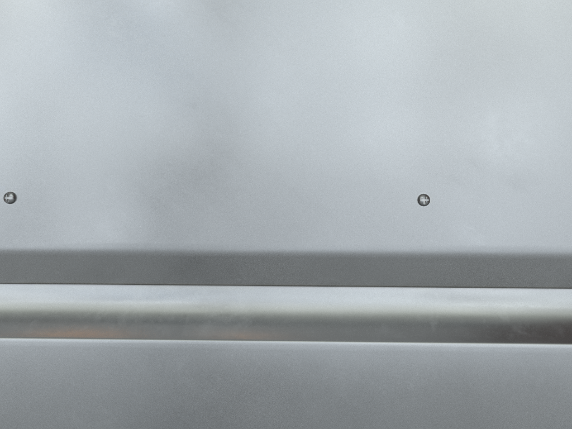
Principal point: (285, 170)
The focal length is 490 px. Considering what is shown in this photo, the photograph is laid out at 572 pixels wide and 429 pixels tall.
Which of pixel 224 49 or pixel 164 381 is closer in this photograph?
pixel 164 381

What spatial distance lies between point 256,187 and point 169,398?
0.48 ft

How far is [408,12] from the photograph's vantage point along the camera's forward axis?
1.14 ft

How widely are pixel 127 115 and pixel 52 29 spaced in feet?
0.27

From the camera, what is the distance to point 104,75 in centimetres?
35

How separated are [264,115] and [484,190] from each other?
159 millimetres

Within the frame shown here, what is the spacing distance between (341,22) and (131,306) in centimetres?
25

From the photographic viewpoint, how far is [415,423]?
31 centimetres

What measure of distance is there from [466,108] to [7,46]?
1.07 ft

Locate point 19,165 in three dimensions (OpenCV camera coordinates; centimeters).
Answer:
(-19, 0, 34)

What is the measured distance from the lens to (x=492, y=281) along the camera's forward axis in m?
0.34

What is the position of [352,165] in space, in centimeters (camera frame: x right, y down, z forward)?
(5, 0, 34)

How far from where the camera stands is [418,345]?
32cm

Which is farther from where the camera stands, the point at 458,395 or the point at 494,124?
the point at 494,124

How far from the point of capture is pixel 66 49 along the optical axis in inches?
13.8

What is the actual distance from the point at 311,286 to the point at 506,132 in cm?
17

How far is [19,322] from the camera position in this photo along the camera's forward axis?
0.33m

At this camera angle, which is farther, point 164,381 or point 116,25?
point 116,25

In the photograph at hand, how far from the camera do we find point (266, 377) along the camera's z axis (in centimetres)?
32

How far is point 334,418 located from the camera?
31cm

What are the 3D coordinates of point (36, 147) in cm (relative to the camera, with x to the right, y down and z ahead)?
(-17, -2, 34)
